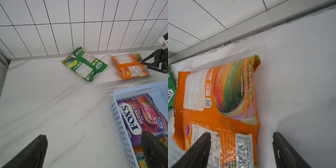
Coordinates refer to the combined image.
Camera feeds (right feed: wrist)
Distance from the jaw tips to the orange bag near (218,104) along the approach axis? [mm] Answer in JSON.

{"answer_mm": 28}

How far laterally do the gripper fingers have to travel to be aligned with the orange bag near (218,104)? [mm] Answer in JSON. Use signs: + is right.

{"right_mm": -28}

